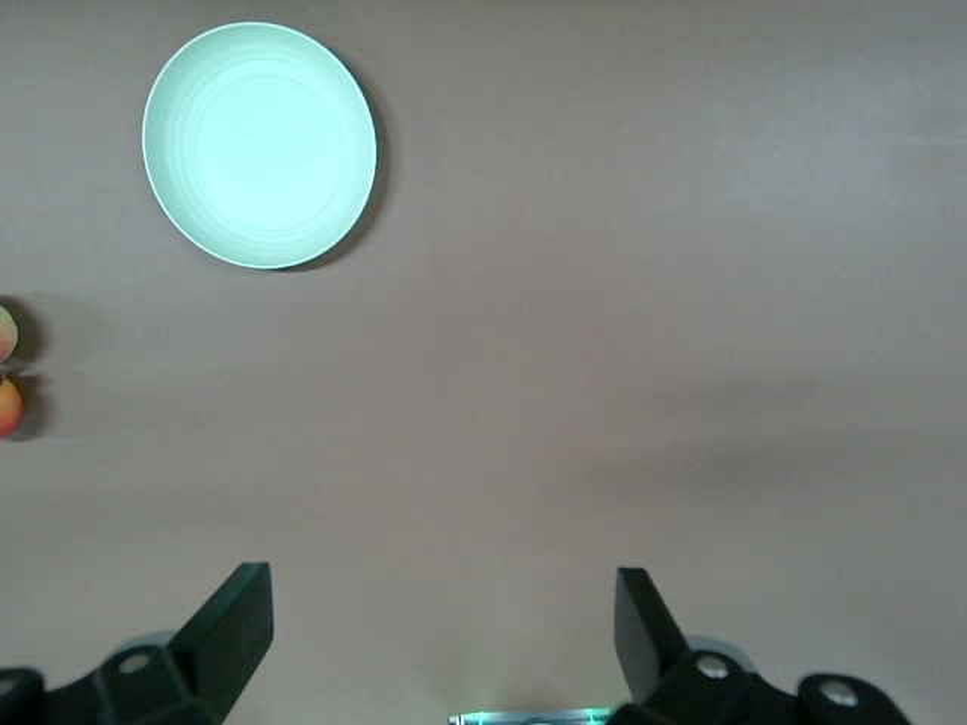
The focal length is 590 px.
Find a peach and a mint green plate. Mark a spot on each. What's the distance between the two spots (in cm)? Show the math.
Peach: pixel (3, 331), depth ≈ 58.4 cm
Mint green plate: pixel (260, 144), depth ≈ 57.8 cm
Gap across the image ≈ 32.1 cm
Depth gap = 58.4 - 57.8 = 0.6 cm
Distance = √(gap across the image² + depth gap²) = √(32.1² + 0.6²) = 32.1 cm
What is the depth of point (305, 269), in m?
0.60
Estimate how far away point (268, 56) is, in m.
0.56
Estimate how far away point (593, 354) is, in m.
0.61
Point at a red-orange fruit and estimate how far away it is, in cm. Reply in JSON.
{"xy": [6, 407], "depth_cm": 59.2}
